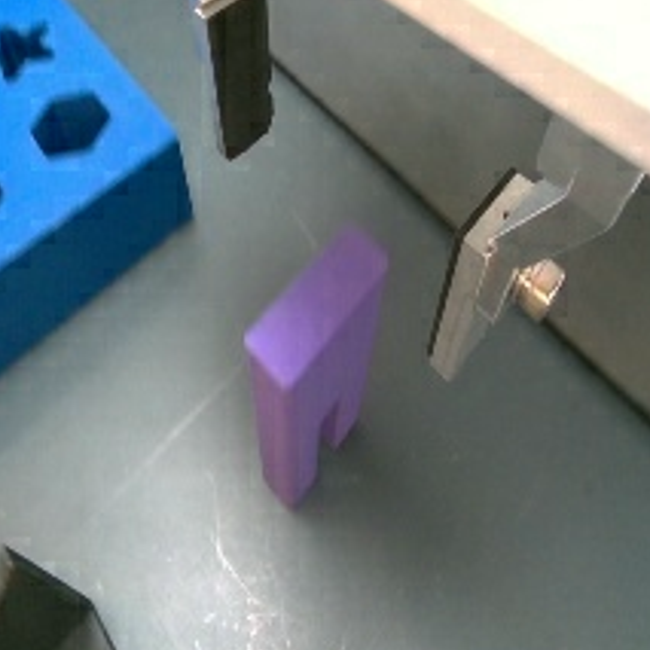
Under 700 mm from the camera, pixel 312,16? Yes
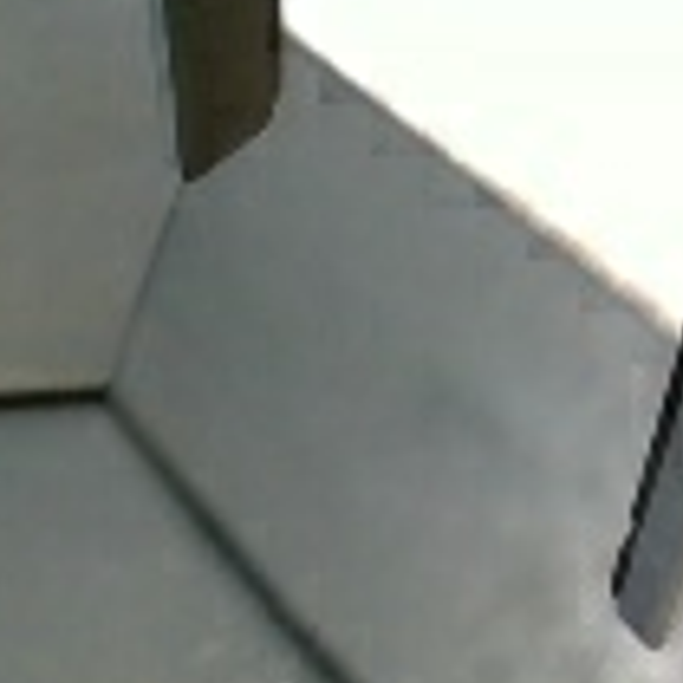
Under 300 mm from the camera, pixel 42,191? No
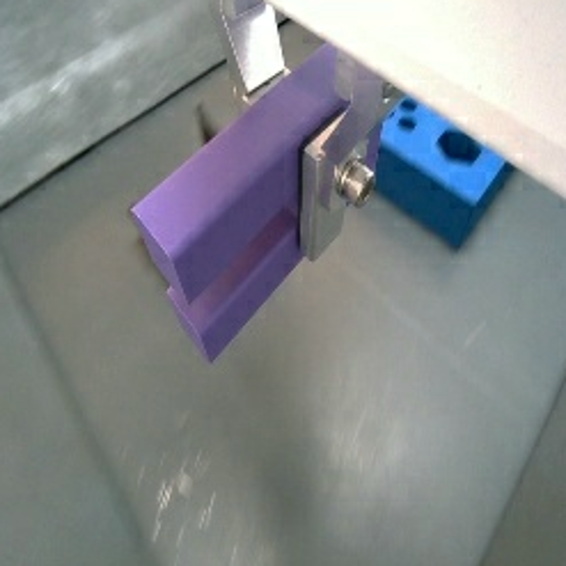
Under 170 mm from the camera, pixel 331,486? No
